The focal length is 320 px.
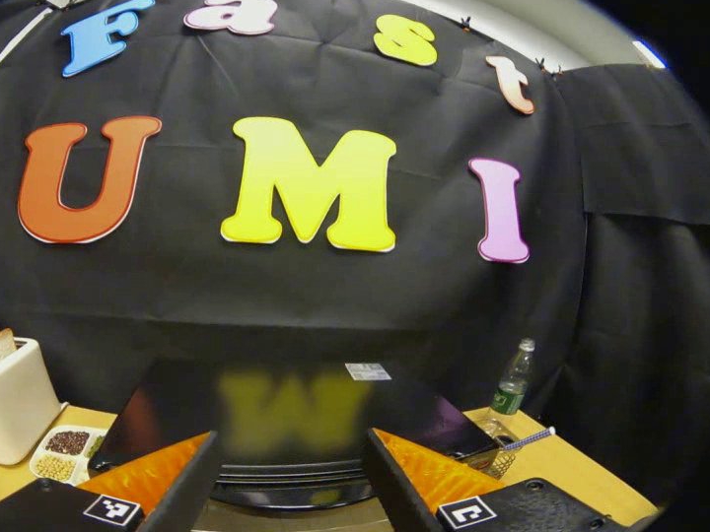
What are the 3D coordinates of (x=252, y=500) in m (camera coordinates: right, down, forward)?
(-0.052, 0.153, 0.126)

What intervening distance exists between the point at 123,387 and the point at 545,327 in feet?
3.327

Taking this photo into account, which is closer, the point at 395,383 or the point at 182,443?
the point at 182,443

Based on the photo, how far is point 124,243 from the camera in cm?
42.2

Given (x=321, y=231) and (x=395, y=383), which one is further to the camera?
(x=321, y=231)

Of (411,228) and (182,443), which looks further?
(411,228)

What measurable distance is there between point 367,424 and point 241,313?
34.6 centimetres

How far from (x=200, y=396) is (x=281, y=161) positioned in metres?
0.465

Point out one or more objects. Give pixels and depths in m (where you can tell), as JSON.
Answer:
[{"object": "black electric oven", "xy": [285, 404], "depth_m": 0.241}, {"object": "small divided dish", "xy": [63, 448], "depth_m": 0.205}, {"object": "wire basket", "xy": [503, 443]}, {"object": "green bottle", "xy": [512, 389], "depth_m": 0.452}]

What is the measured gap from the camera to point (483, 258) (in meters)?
0.665

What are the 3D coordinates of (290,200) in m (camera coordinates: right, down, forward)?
(-0.110, -0.134, 0.539)

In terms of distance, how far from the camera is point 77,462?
0.196 m

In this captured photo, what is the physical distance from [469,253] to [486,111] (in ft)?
1.418

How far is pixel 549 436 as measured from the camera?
17.26 inches

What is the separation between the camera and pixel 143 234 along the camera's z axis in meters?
0.437

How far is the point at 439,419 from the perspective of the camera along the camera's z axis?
0.779 ft

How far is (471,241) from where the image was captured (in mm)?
656

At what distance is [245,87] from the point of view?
507 mm
